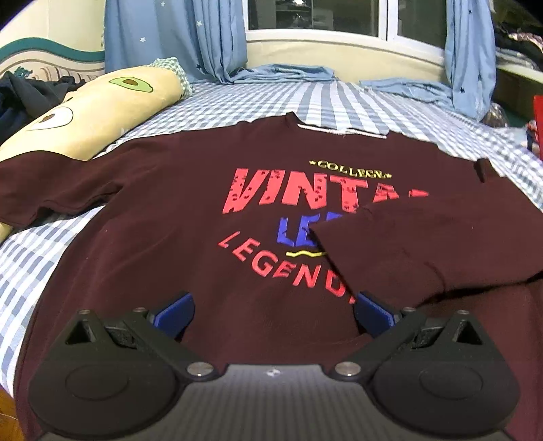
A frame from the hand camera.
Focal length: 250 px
distance from camera to the point at <287, 183> ... 28.6 centimeters
the avocado pillow at pixel <102, 119> range from camera ... 43.3 centimeters
range to the collar at pixel <341, 133> ... 43.5 centimeters
the blue curtains at pixel <170, 37> observed depth ... 101.0 centimeters
the maroon T-shirt at pixel <210, 217> camera range ... 24.0 centimeters
nearer the camera, the point at <441, 212> or the point at <407, 243> ... the point at <407, 243>
3D dist the avocado pillow at pixel <102, 119> to the collar at pixel <341, 133> ... 52.8 centimeters
